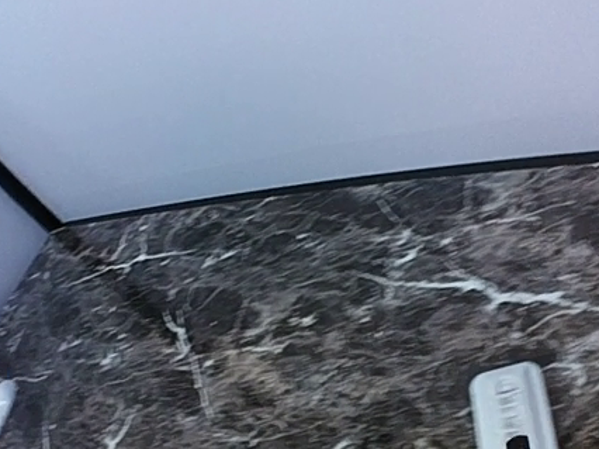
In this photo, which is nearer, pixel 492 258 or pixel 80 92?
pixel 492 258

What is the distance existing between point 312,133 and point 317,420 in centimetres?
30.8

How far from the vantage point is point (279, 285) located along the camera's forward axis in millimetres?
480

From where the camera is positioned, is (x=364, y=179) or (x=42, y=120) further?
(x=42, y=120)

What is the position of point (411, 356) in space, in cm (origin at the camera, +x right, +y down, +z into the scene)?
(8.8, 10.2, 35.9)

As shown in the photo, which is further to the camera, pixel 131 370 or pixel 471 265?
pixel 131 370

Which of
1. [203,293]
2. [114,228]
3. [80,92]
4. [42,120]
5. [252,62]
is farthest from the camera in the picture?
[114,228]

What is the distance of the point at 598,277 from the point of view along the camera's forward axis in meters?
0.32

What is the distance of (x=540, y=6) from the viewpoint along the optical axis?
336mm

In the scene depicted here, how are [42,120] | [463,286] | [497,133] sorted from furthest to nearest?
[42,120] → [497,133] → [463,286]

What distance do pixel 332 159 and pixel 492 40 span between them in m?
0.23

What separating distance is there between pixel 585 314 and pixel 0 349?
80.9 centimetres

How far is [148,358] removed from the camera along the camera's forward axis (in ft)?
1.63

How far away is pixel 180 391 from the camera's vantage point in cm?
44.3

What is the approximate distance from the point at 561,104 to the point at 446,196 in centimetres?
14.5

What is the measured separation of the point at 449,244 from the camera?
415 millimetres

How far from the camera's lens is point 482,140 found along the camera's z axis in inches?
18.13

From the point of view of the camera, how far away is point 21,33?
0.53m

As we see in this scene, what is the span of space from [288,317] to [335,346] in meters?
0.06

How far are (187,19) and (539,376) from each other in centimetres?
45.0

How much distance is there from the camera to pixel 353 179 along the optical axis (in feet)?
1.77

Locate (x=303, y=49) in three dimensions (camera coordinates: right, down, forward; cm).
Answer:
(0.4, -17.0, 45.1)

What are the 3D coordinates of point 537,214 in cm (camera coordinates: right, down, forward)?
(20.9, -1.0, 38.8)
